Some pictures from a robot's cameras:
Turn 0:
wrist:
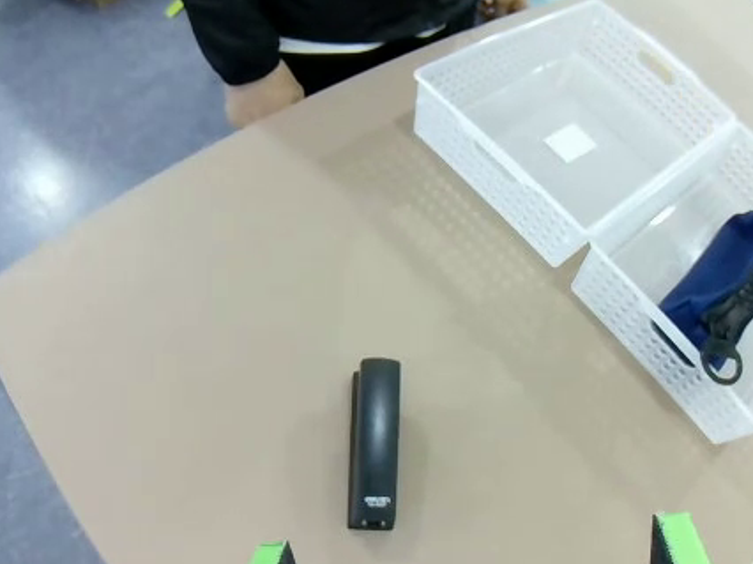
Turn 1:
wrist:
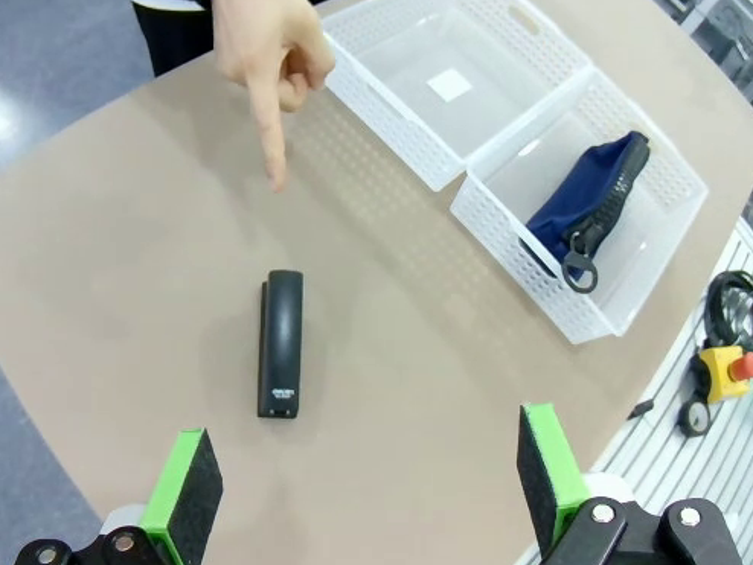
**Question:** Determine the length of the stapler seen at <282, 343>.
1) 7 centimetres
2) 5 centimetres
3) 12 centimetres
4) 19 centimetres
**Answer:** 3

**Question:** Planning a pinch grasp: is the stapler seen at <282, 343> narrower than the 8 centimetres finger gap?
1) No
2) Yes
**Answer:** 2

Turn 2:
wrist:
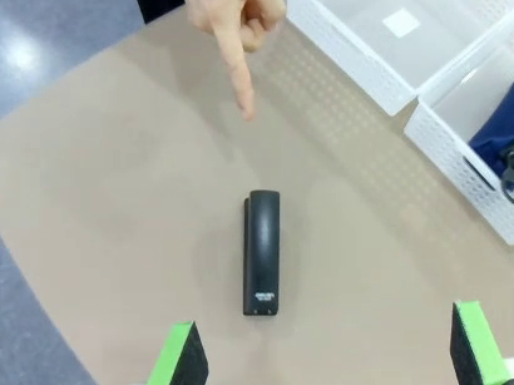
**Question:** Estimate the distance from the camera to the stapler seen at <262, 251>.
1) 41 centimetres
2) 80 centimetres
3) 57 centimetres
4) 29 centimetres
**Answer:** 1

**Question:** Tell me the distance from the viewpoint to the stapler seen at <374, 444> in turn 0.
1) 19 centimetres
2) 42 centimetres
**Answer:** 2

